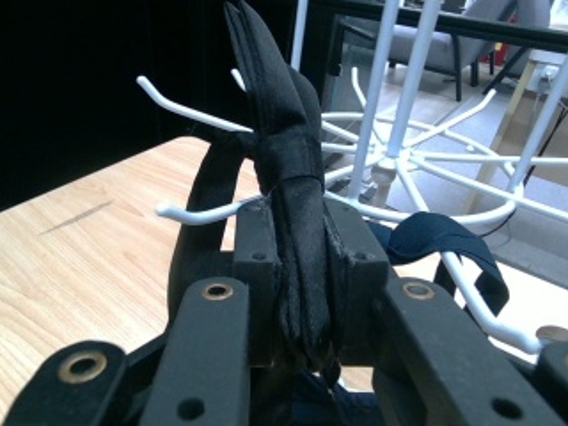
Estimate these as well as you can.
Along the camera's viewing axis, the spot at column 93, row 68 is 103.6 centimetres out.
The picture puts the spot at column 48, row 139 at a depth of 99.3 centimetres.
The distance between the lens and the spot at column 2, row 135 is 88.5 centimetres.
The distance from the camera to the spot at column 151, row 176 is 50.6 centimetres.
Depth-wise, of the spot at column 359, row 38 and the spot at column 9, row 252, the nearer is the spot at column 9, row 252.
The scene depth at the spot at column 31, row 128 is 93.8 centimetres.
distance from the spot at column 48, row 139 to the spot at column 359, row 38 is roughly 110.2 centimetres
